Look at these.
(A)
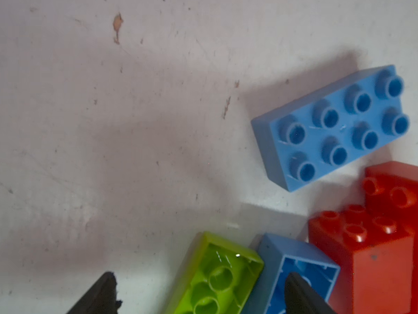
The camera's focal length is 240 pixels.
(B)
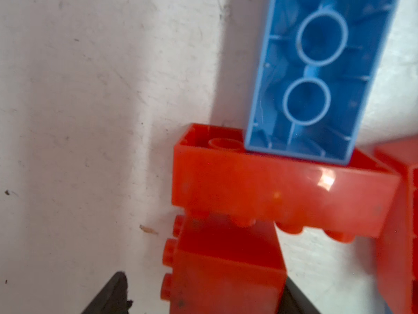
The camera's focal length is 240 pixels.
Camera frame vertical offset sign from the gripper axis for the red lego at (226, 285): up
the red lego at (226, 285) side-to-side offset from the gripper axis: right: 9 millimetres
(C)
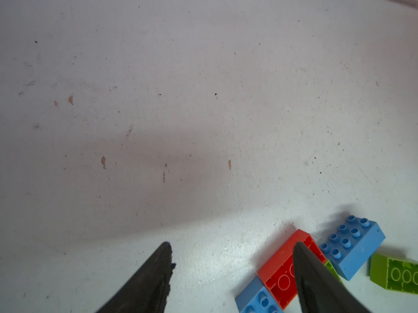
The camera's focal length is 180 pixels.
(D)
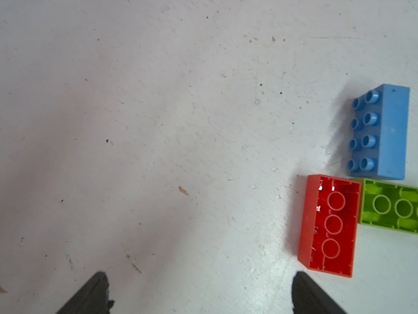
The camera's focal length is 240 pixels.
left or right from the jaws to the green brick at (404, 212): right
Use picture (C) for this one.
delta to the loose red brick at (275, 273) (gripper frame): right: 44 millimetres, down: 89 millimetres, forward: 43 millimetres
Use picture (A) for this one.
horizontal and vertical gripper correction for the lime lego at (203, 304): right: 3 millimetres, down: 28 millimetres
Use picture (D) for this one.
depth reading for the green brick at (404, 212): 174 millimetres
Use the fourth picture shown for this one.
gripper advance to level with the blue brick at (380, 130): 93 millimetres
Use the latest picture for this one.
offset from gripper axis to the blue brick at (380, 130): right: 130 millimetres, up: 26 millimetres
